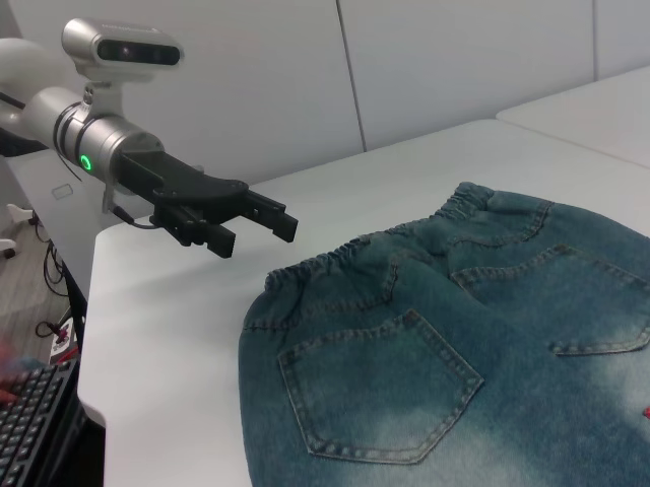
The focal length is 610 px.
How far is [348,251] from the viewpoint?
1.955 ft

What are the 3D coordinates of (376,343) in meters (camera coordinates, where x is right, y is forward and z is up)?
(0.034, 0.470, -0.075)

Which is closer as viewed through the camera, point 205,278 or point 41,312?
point 205,278

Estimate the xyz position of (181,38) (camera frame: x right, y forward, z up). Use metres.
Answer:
(-0.191, 0.787, 0.263)

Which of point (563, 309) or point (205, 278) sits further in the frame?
point (205, 278)

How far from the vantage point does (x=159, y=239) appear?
77.1 centimetres

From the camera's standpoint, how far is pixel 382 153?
2.931 feet

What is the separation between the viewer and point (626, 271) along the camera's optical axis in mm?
477

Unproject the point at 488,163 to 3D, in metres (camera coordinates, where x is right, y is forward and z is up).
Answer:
(0.193, 0.762, 0.100)

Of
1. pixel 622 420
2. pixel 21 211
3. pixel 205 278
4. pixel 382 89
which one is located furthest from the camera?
pixel 21 211

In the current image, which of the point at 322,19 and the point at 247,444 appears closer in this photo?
the point at 247,444

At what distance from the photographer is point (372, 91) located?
34.77 inches

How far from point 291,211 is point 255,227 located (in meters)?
0.052

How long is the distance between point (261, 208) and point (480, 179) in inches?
12.73

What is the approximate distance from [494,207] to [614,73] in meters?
0.508

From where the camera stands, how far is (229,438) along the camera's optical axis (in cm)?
40.8

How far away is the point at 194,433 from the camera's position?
418 millimetres

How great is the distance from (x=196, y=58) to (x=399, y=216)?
1.153 ft

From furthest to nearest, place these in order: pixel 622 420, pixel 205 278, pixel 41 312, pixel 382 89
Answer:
pixel 41 312 > pixel 382 89 > pixel 205 278 > pixel 622 420

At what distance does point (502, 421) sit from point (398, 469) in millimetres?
70

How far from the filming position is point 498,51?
2.962 feet

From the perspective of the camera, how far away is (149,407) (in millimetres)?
458

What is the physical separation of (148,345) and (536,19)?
0.710 meters
